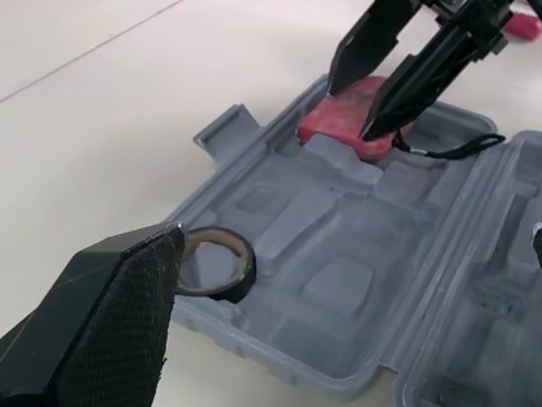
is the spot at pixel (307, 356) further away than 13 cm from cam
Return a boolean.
true

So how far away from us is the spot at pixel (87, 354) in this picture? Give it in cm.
Around 6.4 cm.

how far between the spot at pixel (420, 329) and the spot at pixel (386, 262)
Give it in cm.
Straight line: 4.4 cm.

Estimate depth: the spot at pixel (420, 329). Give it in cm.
I'd estimate 20.4 cm.

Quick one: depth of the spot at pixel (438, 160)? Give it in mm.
Its depth is about 286 mm.

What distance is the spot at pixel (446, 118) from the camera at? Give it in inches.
Close to 11.9 in.

